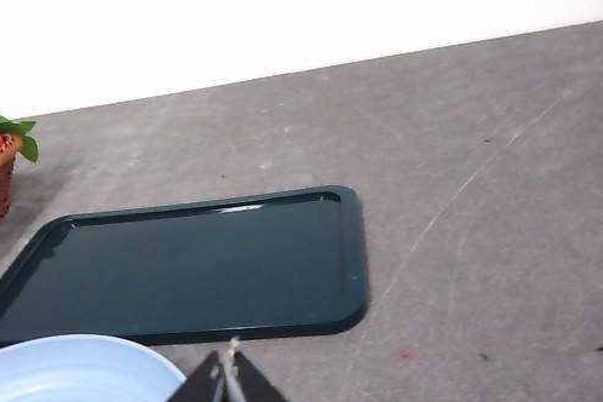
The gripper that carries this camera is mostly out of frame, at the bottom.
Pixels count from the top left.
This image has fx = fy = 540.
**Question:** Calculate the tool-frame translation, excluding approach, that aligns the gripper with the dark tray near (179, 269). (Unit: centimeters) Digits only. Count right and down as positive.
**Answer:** (-3.2, 7.3)

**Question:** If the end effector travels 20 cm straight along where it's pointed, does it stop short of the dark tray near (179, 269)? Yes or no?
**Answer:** yes

